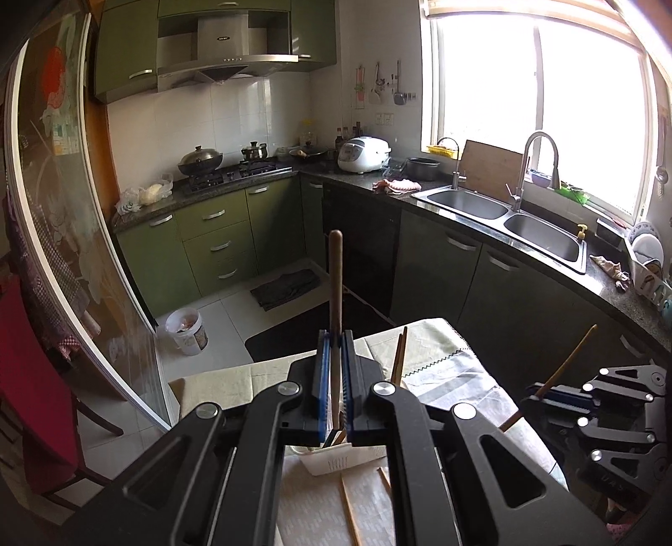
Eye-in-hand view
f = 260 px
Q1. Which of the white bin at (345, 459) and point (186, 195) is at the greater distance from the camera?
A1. That's point (186, 195).

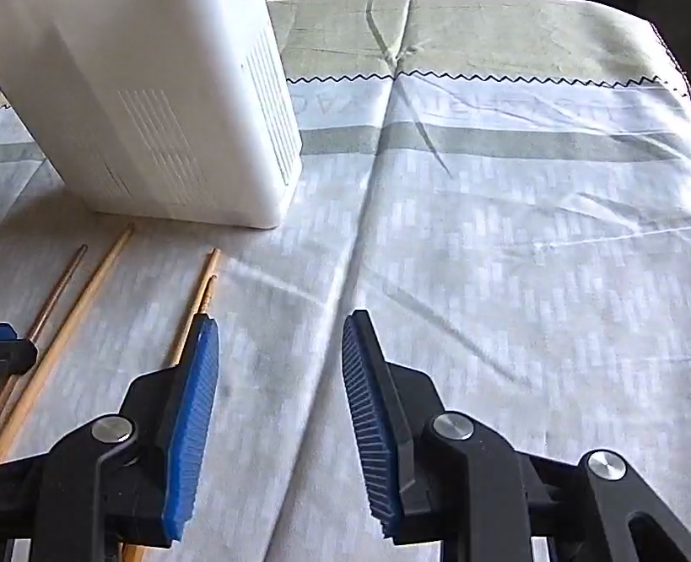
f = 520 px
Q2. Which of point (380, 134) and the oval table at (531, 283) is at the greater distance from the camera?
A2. That's point (380, 134).

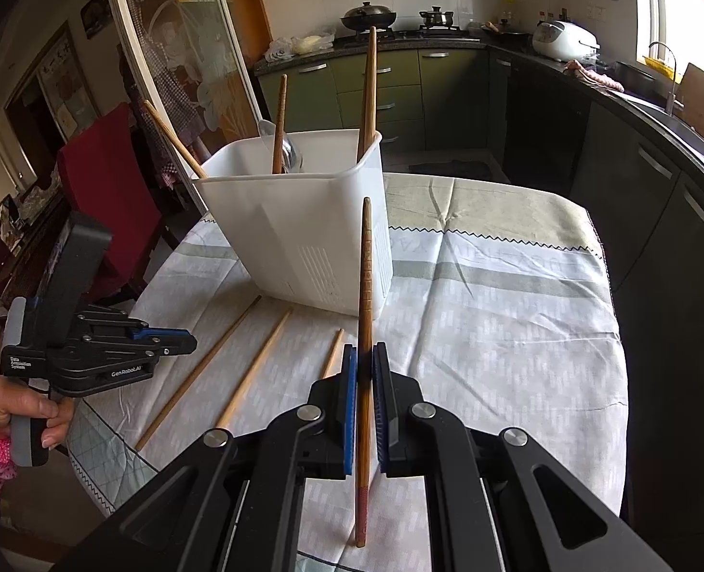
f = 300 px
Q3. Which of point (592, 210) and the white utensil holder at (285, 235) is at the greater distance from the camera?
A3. That's point (592, 210).

